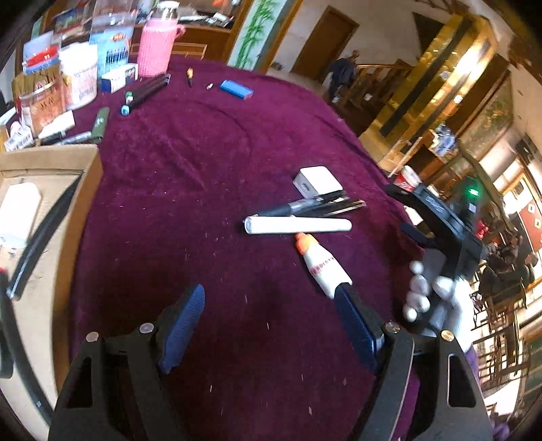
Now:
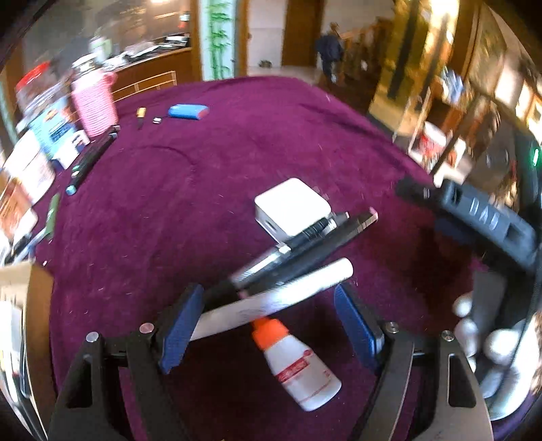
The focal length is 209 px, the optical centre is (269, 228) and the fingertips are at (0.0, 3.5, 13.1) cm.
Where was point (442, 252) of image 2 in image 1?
[401, 244]
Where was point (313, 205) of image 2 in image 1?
[333, 182]
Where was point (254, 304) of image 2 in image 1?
[299, 222]
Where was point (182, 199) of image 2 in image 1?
[241, 152]
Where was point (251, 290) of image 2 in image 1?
[299, 215]
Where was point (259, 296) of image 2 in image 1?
[303, 219]
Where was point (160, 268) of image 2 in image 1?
[226, 191]
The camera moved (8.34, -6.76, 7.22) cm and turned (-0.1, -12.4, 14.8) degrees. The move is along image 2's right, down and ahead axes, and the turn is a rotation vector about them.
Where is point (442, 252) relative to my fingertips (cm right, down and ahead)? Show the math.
In image 1: (401, 244)
Lens distortion: too large to triangulate
Depth ≈ 17.4 cm
Right of the camera ≈ 19.5 cm
Down from the camera ≈ 2.8 cm
Offset = (right, down, depth) - fingertips = (19.5, 2.8, 17.4) - (0.0, 3.5, 13.1) = (19.5, -0.7, 4.3) cm
Is that point where the fingertips would close? no
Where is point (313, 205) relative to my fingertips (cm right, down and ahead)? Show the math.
In image 1: (333, 182)
Lens distortion: small
Corrected for the turn = (333, 182) rotated by (0.1, 12.4, -14.8) degrees = (370, 155)
Disparity in x = 370 - 313 = 57 px
Pixels from centre = 370 - 269 = 101 px
Depth = (focal length · move right - pixels from centre · move ahead) / disparity = (209 · 8.34 - 101 · 7.22) / 57 = (1743.06 - 729.22) / 57 = 1013.84 / 57 = 17.8 cm
Right of the camera = (x - centre x) · depth / focal length = (313 - 269) · 17.8 / 209 = 3.7 cm
Down from the camera = (y - centre y) · depth / focal length = (205 - 228) · 17.8 / 209 = -2.0 cm
Offset = (right, down, depth) - fingertips = (3.7, -2.0, 17.8) - (0.0, 3.5, 13.1) = (3.7, -5.5, 4.7) cm
Is that point where the fingertips would close? no
